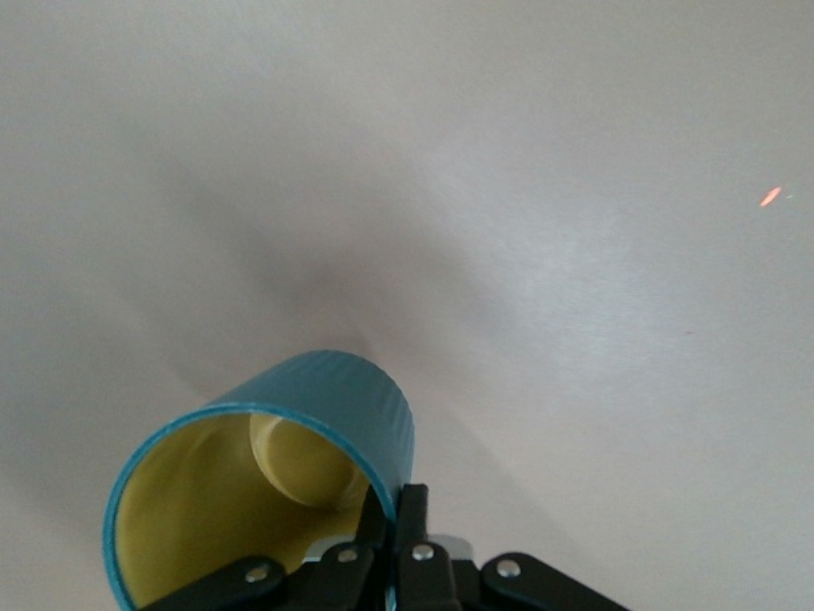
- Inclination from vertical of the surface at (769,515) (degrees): 90
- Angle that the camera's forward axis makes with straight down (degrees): 9
